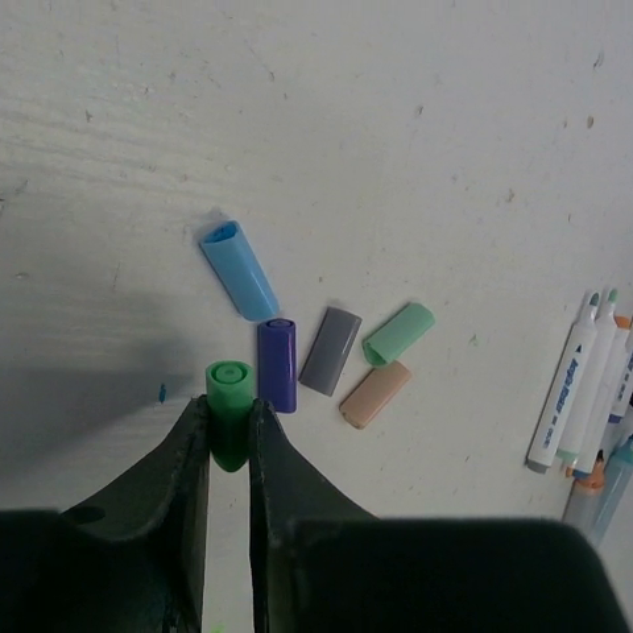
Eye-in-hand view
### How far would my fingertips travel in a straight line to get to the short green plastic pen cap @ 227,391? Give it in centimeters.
Roughly 1.8 centimetres.

